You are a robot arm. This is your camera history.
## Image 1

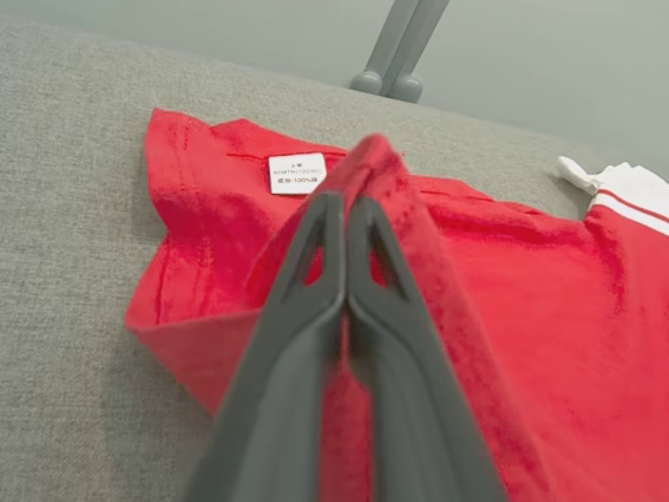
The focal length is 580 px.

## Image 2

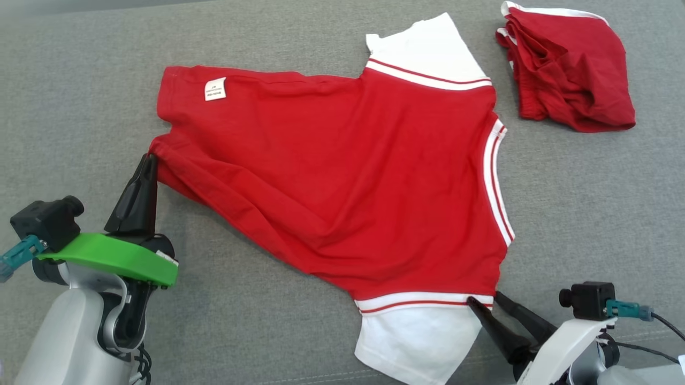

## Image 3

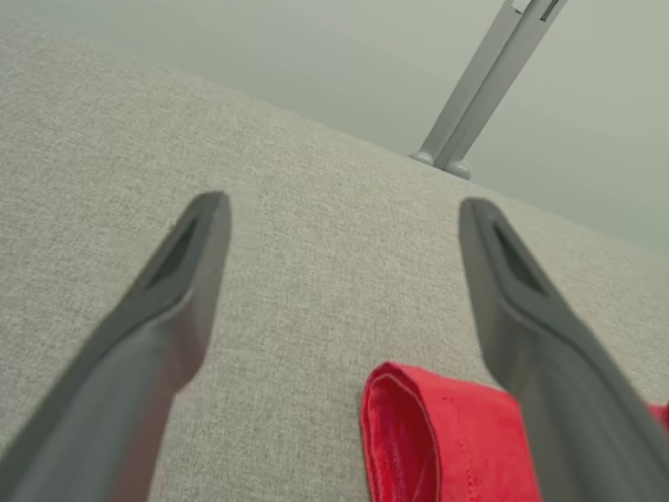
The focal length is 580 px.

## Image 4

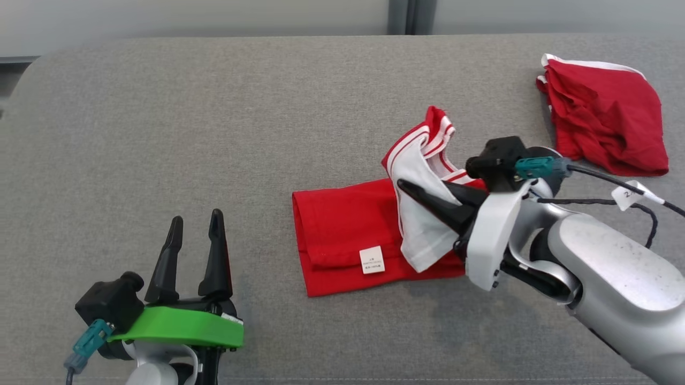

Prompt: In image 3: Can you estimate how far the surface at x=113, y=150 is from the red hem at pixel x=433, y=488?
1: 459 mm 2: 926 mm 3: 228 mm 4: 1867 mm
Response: 3

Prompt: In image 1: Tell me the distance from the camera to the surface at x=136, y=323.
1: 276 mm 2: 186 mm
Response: 2

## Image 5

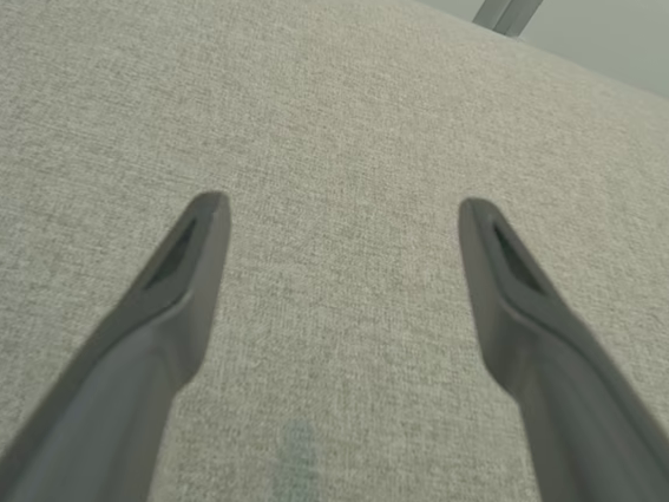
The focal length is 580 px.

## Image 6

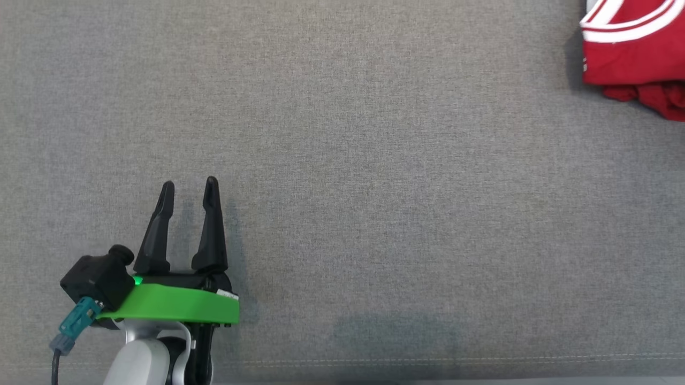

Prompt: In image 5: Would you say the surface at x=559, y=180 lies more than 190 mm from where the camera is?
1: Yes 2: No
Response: 1

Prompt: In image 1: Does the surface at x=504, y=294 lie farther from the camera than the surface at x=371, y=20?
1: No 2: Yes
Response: 1

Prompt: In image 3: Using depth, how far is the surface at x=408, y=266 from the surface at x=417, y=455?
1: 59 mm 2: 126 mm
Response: 2

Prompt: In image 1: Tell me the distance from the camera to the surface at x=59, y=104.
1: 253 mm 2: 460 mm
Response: 1

